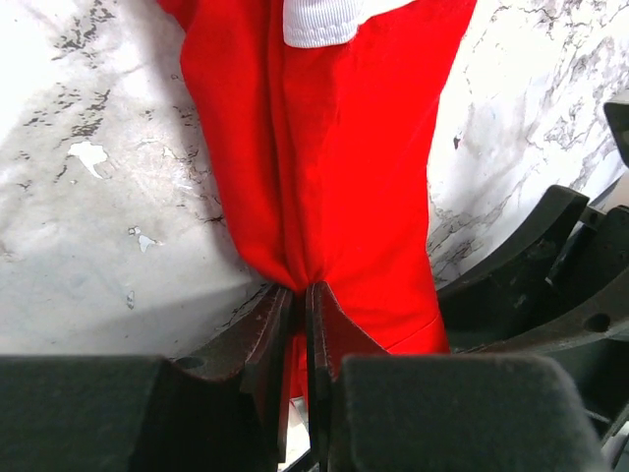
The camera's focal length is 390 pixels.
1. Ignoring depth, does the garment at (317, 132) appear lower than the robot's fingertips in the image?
No.
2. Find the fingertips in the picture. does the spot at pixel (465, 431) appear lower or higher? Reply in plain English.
In the picture, the spot at pixel (465, 431) appears lower than the fingertips.
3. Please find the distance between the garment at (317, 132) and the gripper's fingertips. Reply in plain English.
That's about 0.065m.
